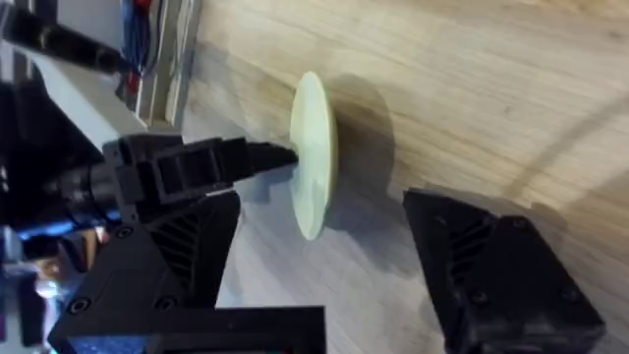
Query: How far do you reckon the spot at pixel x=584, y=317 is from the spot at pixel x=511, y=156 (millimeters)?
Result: About 77mm, straight-line.
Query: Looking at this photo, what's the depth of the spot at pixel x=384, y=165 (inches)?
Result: Maybe 9.4in.
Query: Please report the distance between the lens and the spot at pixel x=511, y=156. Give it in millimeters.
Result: Approximately 182mm.
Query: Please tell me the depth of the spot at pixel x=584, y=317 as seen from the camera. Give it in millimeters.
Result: I'd estimate 144mm.
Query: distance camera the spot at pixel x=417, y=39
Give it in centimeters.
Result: Somewhere near 21.9cm.
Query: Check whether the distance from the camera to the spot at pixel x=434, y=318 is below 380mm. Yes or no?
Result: yes
